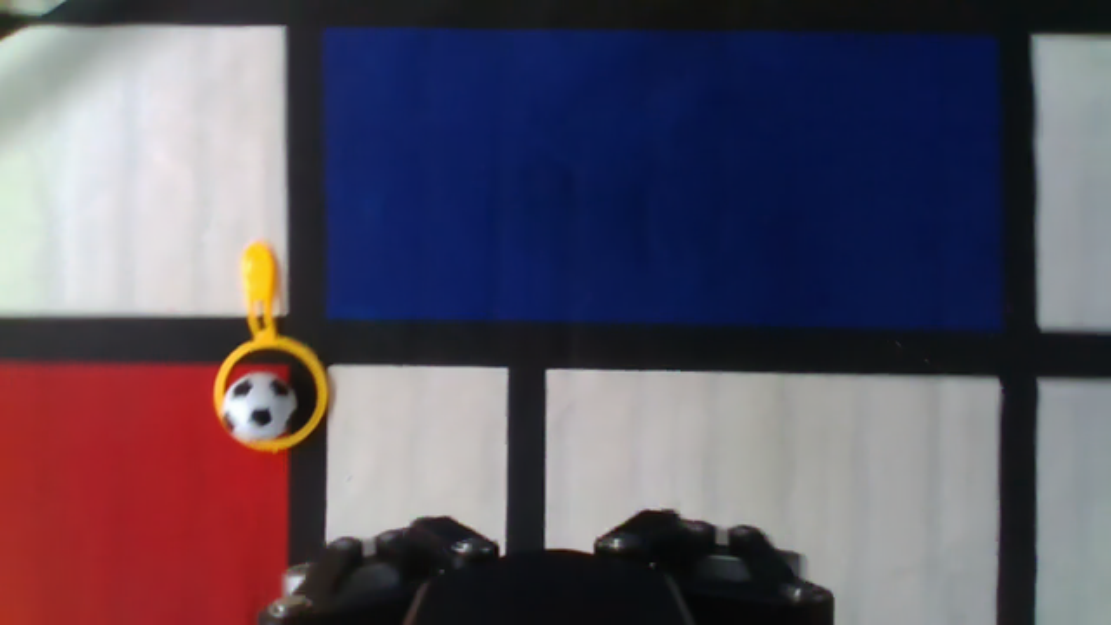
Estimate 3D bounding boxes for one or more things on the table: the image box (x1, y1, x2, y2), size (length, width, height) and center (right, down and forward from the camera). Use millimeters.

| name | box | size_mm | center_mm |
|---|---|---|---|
| small soccer ball | [222, 372, 297, 443] | [33, 32, 34] | [-151, 49, 412] |

